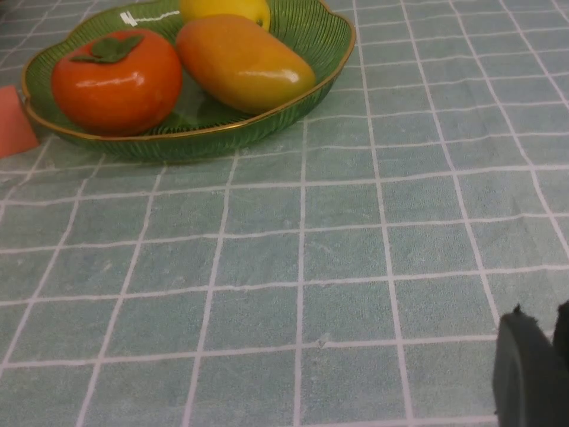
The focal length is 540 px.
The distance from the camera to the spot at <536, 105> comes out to 37.4 cm.
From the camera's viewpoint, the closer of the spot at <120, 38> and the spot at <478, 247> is the spot at <478, 247>.
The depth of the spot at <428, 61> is 44.1 cm.
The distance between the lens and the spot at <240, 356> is 25.3 cm.
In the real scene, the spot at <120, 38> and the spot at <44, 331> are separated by 21.5 cm, point to point.
